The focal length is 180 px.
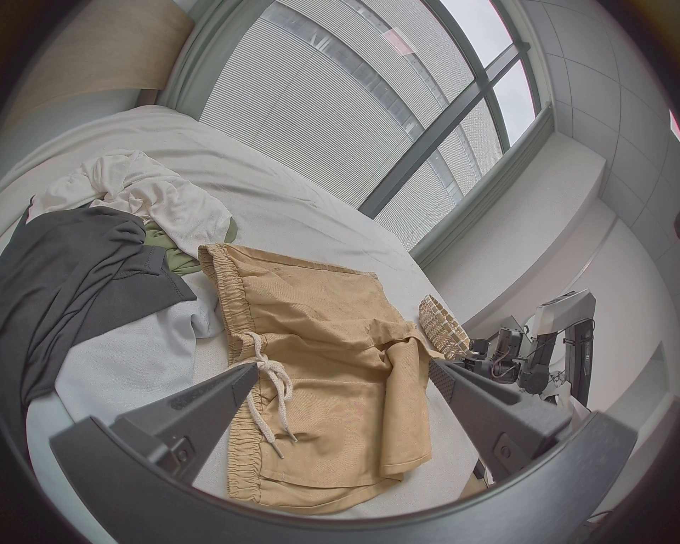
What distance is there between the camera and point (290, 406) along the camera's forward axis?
0.577ft

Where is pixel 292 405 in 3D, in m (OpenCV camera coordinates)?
(-0.054, 0.151, 0.178)

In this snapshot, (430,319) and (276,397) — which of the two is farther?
(430,319)

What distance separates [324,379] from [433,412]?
285 mm

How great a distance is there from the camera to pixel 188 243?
214 millimetres

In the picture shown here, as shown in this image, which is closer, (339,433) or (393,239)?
(339,433)

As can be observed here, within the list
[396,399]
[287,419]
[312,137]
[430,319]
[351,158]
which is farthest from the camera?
[351,158]

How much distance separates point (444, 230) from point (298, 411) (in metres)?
1.980

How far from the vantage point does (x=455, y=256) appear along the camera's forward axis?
6.143 feet

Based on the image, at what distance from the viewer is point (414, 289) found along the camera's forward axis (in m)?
0.808

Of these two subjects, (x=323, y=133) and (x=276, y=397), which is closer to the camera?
(x=276, y=397)

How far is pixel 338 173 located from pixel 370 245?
724 mm

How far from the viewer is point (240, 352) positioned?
0.589ft

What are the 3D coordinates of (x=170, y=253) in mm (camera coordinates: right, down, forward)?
(-226, -27, 191)

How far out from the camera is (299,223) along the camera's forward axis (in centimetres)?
51.0

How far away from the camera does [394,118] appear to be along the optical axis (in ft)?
3.351

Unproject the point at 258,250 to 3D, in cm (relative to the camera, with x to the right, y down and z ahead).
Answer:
(-14.2, -3.9, 30.5)

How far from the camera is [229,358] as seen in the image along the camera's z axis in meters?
0.177

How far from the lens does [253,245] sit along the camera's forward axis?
0.332 meters

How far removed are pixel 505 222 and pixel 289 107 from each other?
2233 millimetres

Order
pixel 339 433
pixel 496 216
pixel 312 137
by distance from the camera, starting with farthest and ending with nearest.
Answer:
pixel 496 216 > pixel 312 137 > pixel 339 433

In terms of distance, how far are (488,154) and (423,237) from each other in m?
1.087

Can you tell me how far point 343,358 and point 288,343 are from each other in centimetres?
9.3
